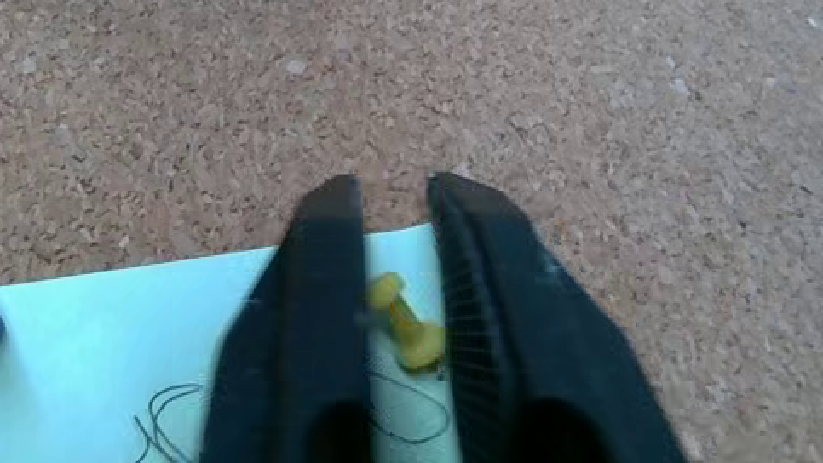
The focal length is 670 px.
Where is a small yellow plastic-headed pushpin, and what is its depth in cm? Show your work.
Position in the image: (421, 341)
Endpoints: (383, 274), (433, 367)
Size in the image = sqrt((433 - 383)^2 + (367 - 274)^2) = 106 px
Actual size ≈ 1.5 cm
Depth = focal length * actual size / size in the image = 670 * 1.5 / 106 = 9.5 cm
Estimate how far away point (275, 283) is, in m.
0.08
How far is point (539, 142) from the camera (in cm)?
12.5
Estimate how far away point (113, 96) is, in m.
0.11
